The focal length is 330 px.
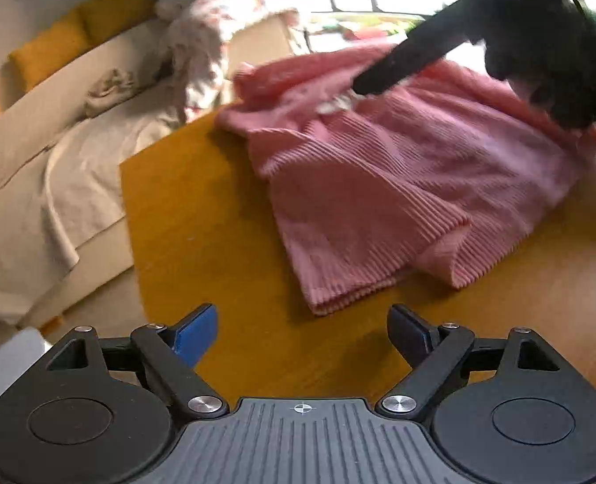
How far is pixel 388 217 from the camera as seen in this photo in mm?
199

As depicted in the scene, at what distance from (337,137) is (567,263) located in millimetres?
218

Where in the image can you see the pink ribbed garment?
(389, 185)

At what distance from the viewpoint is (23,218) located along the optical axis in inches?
28.36

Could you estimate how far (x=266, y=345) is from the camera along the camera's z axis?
0.183 m

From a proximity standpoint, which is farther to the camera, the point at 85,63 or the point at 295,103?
the point at 85,63

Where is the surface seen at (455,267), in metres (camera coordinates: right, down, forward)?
(0.093, 0.016, 0.180)

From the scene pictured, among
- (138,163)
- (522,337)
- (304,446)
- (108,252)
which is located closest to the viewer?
(304,446)

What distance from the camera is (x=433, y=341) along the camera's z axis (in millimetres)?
99

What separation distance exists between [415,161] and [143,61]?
1.354 metres

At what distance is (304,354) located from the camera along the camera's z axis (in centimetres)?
17.3

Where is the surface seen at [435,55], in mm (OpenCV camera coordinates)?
(92, -124, 182)

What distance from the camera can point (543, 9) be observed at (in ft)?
0.406

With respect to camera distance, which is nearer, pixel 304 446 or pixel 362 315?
pixel 304 446

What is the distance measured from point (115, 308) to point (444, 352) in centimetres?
108.1

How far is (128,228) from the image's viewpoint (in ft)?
1.015

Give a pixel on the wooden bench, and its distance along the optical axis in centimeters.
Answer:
(195, 220), 28.6 centimeters

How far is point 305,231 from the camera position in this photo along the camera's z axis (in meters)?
0.228

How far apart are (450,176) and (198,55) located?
79.0cm
